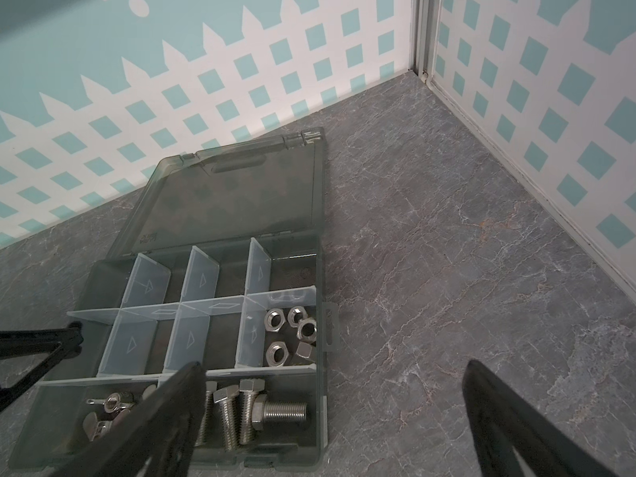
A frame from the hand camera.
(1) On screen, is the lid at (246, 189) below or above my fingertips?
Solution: Above
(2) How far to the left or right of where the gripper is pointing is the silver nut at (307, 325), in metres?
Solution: Left by 0.025 metres
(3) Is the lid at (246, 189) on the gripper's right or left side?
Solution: Left
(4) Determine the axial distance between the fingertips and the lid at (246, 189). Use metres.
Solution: 0.336 metres
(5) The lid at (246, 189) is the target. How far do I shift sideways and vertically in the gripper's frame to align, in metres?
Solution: Left by 0.131 metres, down by 0.050 metres
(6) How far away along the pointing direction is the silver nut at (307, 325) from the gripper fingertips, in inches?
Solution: 5.7 inches
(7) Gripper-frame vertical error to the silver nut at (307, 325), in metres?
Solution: Down by 0.123 metres
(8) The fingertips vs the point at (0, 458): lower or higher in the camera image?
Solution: Higher
